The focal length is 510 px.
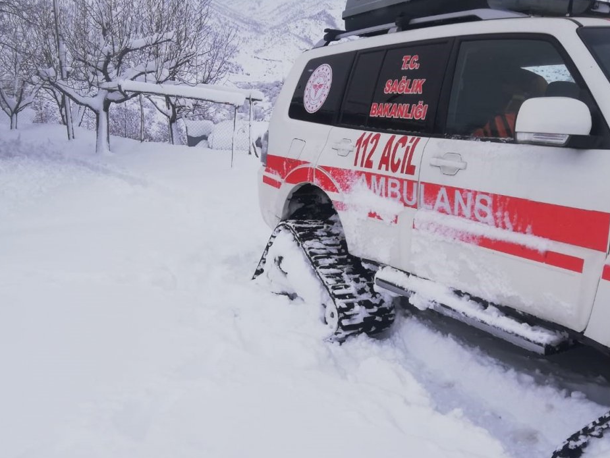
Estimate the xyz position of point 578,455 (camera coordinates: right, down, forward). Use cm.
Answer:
(122, 101, 223)

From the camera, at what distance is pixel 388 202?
3.44 meters

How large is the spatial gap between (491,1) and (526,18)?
0.37 metres

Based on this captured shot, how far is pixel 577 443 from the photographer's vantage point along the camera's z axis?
2.23 m

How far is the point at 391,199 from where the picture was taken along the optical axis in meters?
3.42

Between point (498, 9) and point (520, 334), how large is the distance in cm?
195

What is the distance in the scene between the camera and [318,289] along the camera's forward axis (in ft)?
12.8

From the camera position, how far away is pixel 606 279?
2.29 metres

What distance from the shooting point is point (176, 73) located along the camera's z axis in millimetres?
21473

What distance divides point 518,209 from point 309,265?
1.75 m

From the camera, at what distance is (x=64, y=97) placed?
21956mm

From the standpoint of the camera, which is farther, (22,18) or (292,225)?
(22,18)

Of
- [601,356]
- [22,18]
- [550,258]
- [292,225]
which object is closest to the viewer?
[550,258]

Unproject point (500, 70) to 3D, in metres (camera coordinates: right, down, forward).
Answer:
(1.12, -0.90, 3.00)

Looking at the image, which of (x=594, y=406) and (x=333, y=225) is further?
(x=333, y=225)

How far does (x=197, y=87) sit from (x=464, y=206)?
540 inches

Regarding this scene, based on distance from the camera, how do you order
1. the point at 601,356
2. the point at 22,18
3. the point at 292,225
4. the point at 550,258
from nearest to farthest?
the point at 550,258 < the point at 601,356 < the point at 292,225 < the point at 22,18

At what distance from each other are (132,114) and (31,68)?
34.9 metres

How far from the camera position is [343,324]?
3591 mm

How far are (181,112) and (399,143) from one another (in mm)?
31219

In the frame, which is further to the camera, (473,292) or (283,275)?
(283,275)

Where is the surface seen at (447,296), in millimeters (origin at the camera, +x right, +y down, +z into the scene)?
(853, 409, 3042)

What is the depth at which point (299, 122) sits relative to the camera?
4.41 meters
